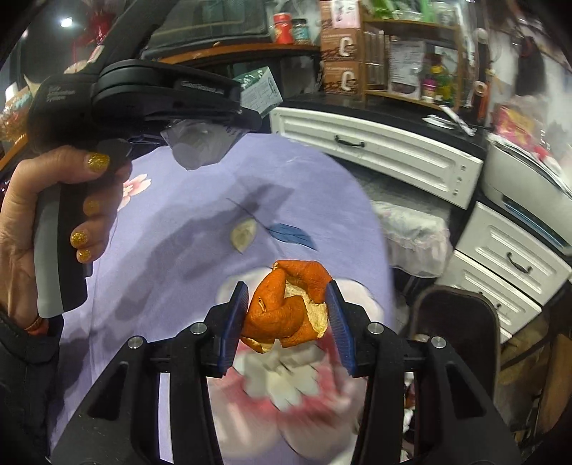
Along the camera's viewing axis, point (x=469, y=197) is 418 mm out.
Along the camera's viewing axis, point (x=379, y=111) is 534 mm out.
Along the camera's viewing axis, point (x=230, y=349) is 75 mm out.
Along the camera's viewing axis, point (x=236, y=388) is 121 mm out.
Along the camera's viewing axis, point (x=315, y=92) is 864 mm out.
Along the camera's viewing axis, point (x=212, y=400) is 113 mm out.
